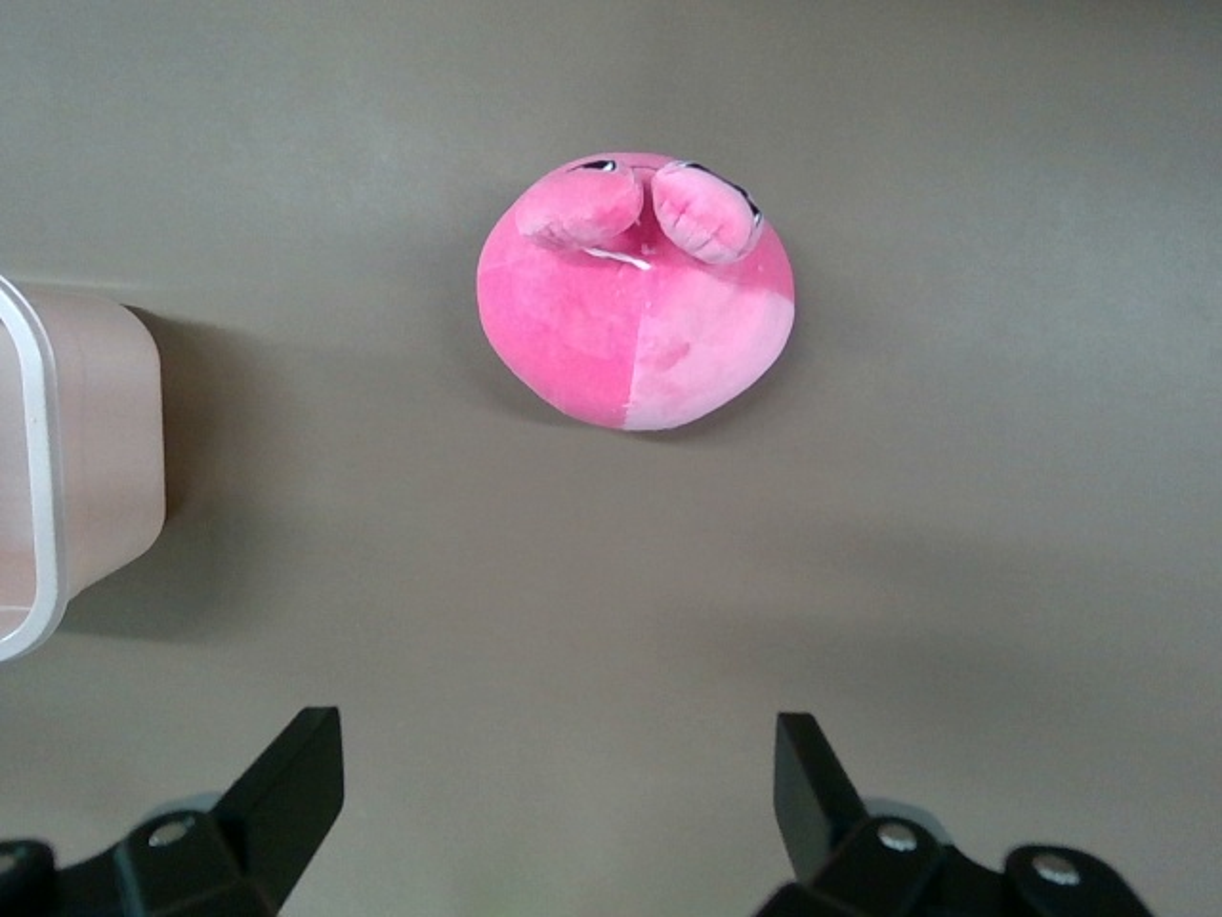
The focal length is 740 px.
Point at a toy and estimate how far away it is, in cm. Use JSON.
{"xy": [634, 291], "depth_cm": 37.8}
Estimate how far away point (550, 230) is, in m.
0.35
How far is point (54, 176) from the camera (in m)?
0.52
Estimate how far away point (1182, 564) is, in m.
0.52
